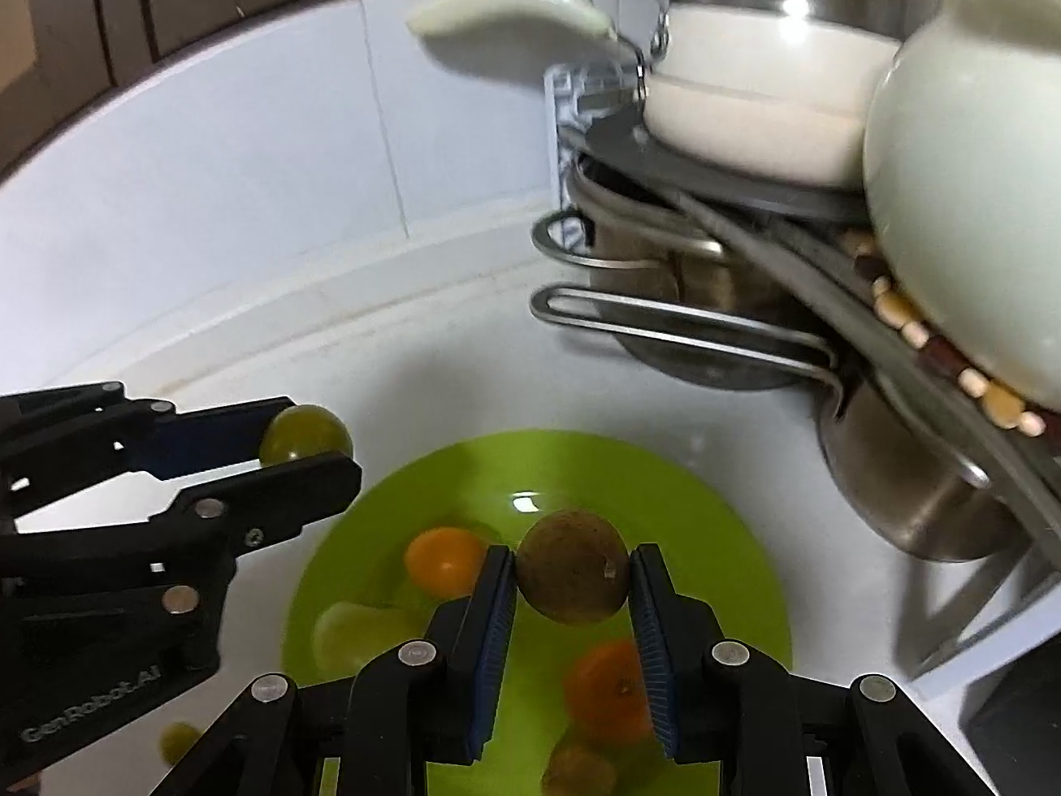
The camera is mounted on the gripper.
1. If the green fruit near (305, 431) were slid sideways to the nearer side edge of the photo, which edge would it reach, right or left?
left
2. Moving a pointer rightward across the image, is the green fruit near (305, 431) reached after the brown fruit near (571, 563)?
no
